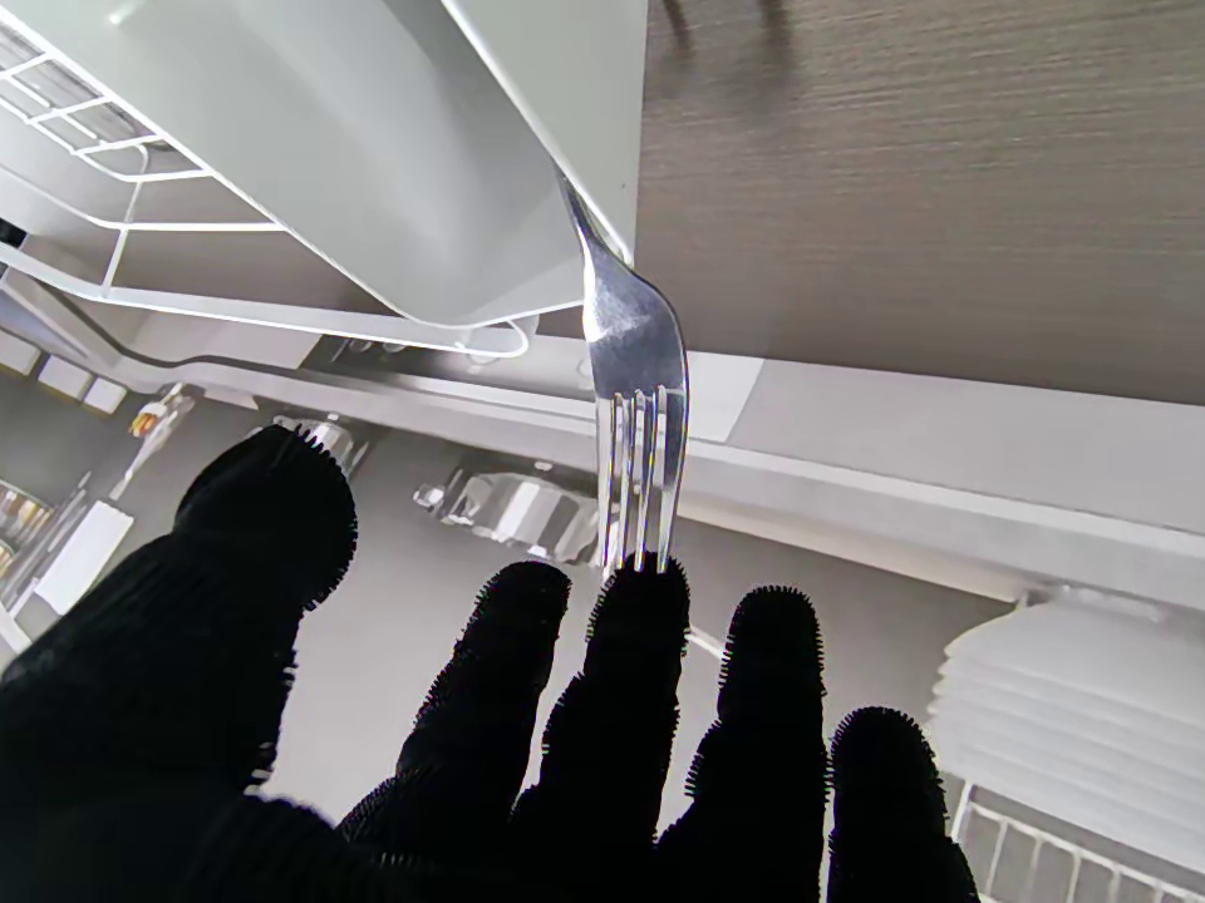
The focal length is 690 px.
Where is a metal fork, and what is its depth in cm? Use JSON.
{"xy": [629, 321], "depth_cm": 11.7}
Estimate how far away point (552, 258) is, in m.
0.14
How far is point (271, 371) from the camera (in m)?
0.62
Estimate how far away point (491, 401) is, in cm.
46.2
